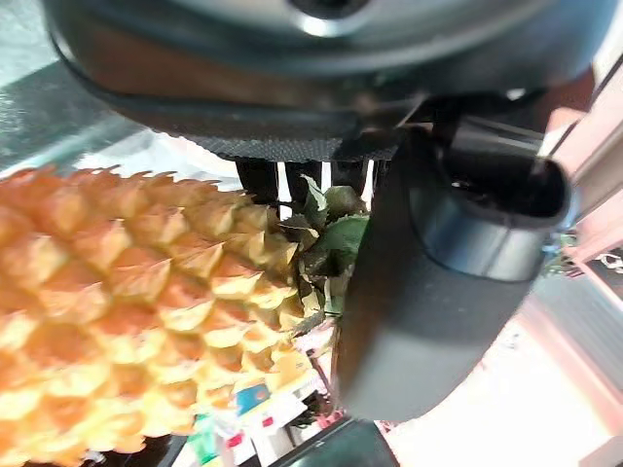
does the surface at (422,255) sit further than 4 cm away from the lens
True or false?
Answer:
True.
What's the z-distance of the surface at (58,427) from the camera? Tell me briefly.
Answer:
Approximately 8.4 cm.
the depth at the surface at (172,308)? Tell me briefly.
Answer:
About 8.5 cm from the camera.
